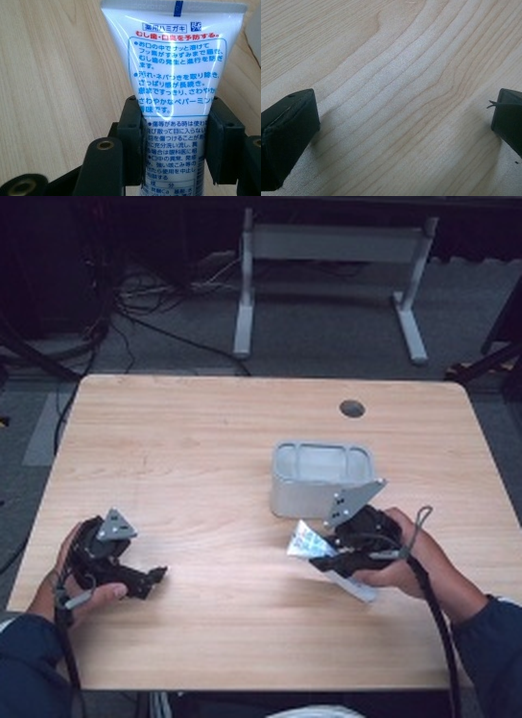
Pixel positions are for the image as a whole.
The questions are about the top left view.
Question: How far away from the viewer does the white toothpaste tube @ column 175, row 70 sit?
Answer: around 7.5 cm

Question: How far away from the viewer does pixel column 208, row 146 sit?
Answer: around 8.0 cm

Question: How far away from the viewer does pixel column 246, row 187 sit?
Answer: around 6.3 cm

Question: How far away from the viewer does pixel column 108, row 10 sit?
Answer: around 7.7 cm

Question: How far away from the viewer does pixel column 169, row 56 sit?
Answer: around 7.5 cm

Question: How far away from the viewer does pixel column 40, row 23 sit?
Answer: around 20.3 cm

